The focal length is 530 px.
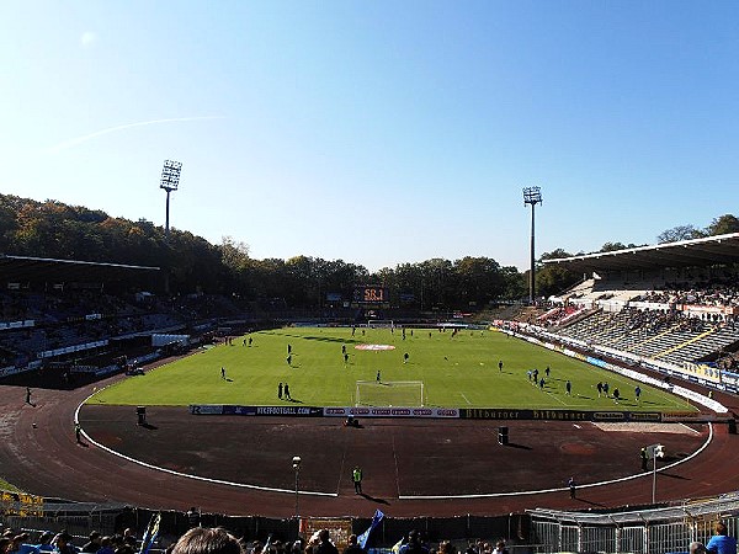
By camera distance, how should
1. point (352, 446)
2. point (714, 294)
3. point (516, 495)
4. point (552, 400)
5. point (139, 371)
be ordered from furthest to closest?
point (714, 294) > point (139, 371) > point (552, 400) > point (352, 446) > point (516, 495)

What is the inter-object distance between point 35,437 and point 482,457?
24584 millimetres

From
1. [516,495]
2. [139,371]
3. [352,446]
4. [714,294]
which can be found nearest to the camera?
[516,495]

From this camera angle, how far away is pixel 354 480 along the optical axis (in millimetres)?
23609

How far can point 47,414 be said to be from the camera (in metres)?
34.9

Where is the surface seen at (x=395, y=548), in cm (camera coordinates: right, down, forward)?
(55, 569, 1118)

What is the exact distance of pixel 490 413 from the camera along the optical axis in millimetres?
34969

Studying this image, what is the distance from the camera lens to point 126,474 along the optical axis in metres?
24.6

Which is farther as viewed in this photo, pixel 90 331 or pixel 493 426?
pixel 90 331

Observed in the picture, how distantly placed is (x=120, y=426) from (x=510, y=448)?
22747mm

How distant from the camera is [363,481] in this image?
79.4 feet

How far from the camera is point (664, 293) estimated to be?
2857 inches

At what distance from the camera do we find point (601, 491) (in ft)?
76.8

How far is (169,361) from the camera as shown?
56625 millimetres

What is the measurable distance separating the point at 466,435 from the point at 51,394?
3120cm

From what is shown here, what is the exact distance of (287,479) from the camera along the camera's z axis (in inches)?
960

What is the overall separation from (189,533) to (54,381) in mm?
50486

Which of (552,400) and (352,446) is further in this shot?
(552,400)

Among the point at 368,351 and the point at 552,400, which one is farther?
the point at 368,351

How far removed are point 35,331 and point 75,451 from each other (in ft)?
126

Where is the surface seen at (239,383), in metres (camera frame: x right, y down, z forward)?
(-10.74, 8.80, 44.09)

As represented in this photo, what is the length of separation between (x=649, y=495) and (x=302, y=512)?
14.8m

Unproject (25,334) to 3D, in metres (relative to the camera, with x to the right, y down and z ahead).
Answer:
(-37.05, 6.16, 57.44)
